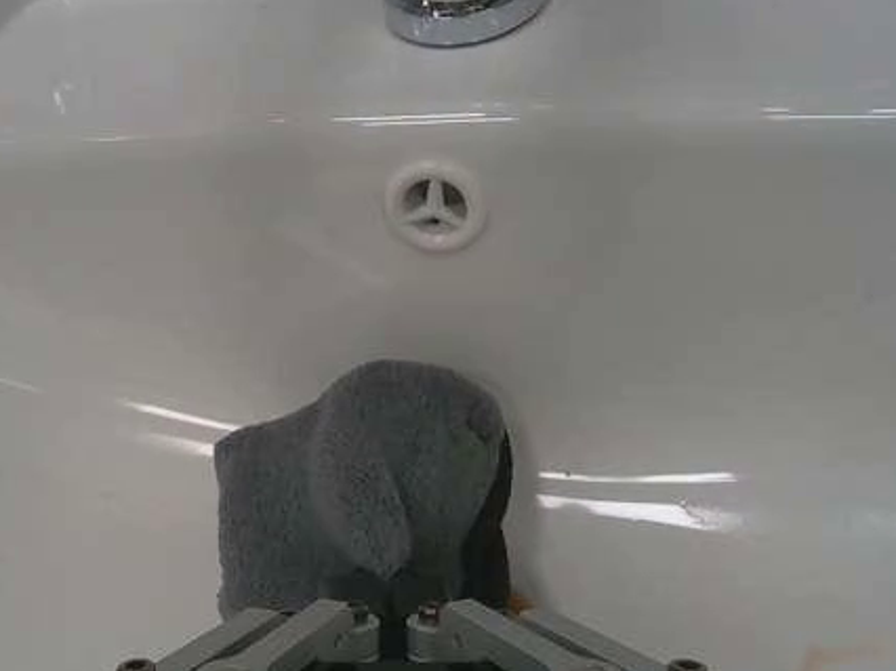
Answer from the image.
grip width for the round metal drain at pixel (432, 200) = 28 millimeters.
the dark grey towel at pixel (367, 495) z distance from camera = 197 millimeters.
sensor-to-round metal drain at pixel (432, 200) distance = 230 millimeters.
